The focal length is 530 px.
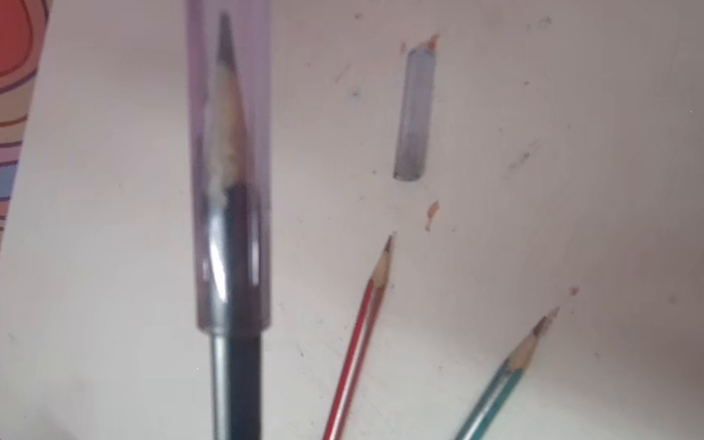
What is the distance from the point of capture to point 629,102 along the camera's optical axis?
0.20 m

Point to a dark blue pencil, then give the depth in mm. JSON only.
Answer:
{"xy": [241, 438], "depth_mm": 72}

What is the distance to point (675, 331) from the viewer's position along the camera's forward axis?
184 mm

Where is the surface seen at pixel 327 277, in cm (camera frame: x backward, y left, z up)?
(-24.2, 1.3, -2.5)

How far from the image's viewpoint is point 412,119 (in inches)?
9.42

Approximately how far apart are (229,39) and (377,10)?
7.96 inches

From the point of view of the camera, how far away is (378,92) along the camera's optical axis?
9.82 inches

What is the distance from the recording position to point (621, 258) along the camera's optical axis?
0.20 m

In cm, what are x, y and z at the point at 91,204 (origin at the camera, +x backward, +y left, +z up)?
(-33.3, 17.2, 1.1)

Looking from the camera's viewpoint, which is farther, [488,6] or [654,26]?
[488,6]

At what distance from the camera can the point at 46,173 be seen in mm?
363

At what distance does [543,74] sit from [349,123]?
0.08 m

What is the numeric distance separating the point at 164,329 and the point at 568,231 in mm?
201

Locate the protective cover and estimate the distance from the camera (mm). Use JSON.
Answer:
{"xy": [226, 91], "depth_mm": 68}

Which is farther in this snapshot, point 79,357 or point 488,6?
point 79,357

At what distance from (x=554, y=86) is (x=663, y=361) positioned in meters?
0.09

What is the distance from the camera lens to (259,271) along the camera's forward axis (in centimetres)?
7.3

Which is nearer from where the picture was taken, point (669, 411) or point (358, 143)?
point (669, 411)

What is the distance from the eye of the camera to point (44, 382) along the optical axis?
0.33 metres
